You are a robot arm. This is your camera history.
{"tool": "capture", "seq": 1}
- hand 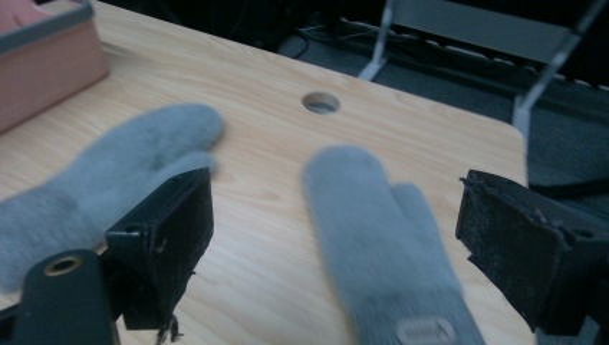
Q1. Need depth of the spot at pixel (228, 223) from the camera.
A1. 27.2 centimeters.

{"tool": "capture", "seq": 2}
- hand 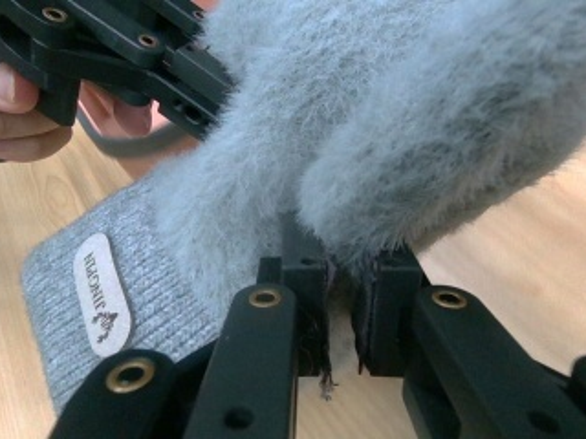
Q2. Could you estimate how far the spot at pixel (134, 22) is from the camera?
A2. 12.4 centimeters.

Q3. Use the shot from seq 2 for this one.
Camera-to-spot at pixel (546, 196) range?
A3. 27.9 centimeters.

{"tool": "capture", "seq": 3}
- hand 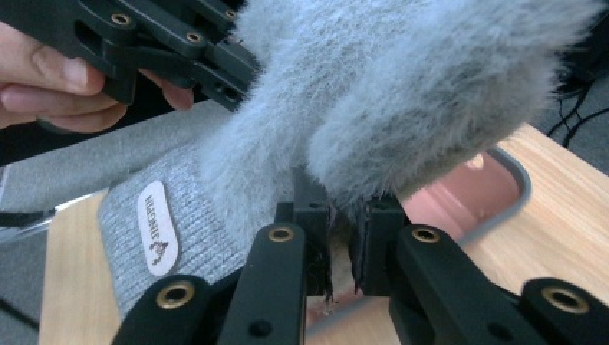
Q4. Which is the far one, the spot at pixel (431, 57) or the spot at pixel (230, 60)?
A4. The spot at pixel (230, 60).

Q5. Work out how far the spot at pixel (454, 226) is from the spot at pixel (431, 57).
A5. 29.0 centimeters.

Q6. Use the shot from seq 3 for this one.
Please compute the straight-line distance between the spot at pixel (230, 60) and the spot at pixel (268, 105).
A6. 4.2 centimeters.

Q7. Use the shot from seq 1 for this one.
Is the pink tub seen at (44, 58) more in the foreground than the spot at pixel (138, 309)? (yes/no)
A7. No.

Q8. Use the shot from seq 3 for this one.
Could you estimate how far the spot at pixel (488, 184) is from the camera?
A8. 29.1 centimeters.

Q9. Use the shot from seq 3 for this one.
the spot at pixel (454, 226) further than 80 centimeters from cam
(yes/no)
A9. No.

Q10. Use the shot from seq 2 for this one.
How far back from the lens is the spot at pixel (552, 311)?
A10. 23.4 centimeters.

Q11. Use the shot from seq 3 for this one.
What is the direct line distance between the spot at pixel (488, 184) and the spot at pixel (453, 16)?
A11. 26.3 centimeters.

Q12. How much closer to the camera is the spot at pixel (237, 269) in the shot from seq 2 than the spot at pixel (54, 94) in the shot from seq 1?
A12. 26.1 centimeters.

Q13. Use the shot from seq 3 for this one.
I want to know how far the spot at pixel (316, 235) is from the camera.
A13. 8.0 centimeters.

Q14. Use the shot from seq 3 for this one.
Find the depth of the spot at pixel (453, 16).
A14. 7.3 centimeters.

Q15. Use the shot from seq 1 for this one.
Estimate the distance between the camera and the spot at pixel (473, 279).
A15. 25.1 centimeters.

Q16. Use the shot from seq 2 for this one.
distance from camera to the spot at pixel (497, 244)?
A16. 26.4 centimeters.

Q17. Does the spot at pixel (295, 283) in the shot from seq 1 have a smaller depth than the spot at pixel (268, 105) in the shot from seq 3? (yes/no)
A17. No.

